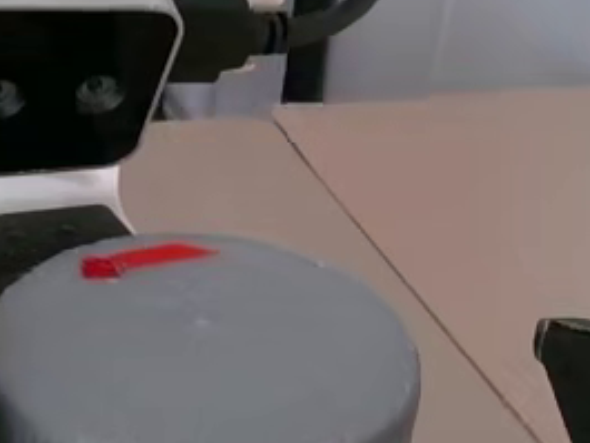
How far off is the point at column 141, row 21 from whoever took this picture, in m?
0.139 m

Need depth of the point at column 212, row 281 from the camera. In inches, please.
4.1 in

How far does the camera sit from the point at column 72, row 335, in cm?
9.1 cm

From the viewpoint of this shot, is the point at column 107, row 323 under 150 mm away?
yes

